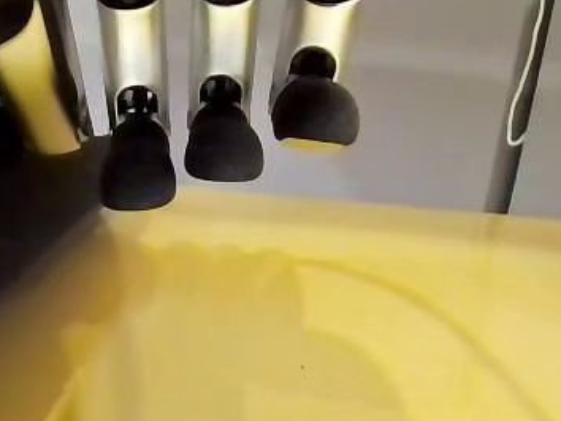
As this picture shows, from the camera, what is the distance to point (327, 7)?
11.4 centimetres

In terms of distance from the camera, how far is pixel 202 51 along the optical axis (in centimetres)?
11.7

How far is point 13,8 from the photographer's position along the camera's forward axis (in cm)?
6.4

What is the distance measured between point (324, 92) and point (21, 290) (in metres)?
0.116

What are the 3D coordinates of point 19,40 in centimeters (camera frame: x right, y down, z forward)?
(-4.4, -2.9, 7.8)

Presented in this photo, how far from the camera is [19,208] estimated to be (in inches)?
4.69

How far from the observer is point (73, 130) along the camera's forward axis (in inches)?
4.53

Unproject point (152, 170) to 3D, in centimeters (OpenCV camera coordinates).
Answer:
(-2.9, -0.9, 11.1)

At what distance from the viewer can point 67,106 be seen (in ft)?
0.339

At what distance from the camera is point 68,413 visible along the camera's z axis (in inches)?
4.91

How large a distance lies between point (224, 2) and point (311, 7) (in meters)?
0.020

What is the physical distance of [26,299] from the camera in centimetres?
15.2

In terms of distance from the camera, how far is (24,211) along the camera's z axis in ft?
0.396

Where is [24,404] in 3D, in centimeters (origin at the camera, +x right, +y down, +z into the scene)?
(-6.5, 5.0, 12.2)
